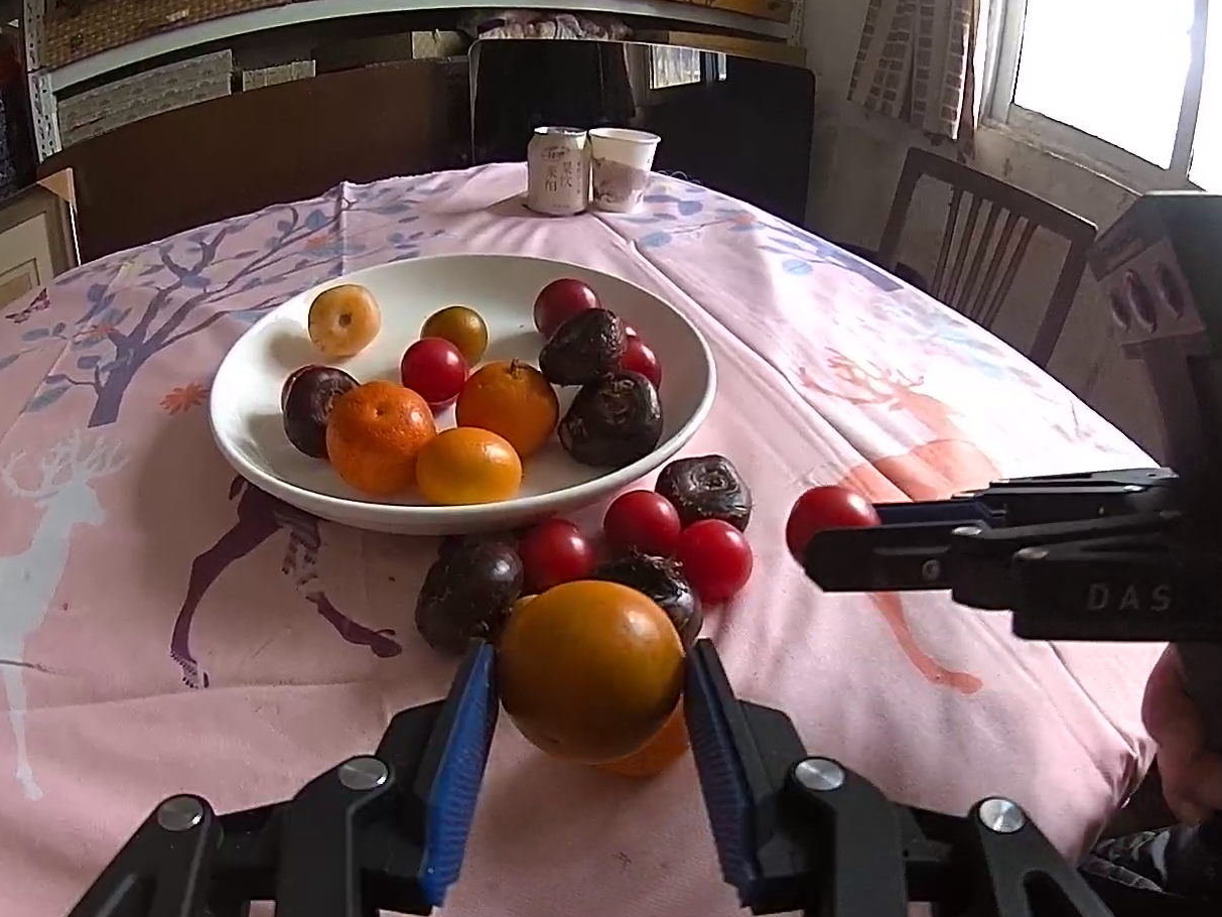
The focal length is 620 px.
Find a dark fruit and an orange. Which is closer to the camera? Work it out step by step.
Dark fruit: at (611, 426), depth ≈ 26.3 cm
Orange: at (382, 426), depth ≈ 23.3 cm
Depths: 23.3 < 26.3
Closer to the camera: orange
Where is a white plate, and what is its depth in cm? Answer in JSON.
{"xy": [499, 285], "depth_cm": 39.3}
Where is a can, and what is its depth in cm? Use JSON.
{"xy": [560, 166], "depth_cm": 55.7}
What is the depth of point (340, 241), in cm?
52.6
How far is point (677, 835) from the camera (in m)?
0.161
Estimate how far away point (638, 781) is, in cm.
17.4
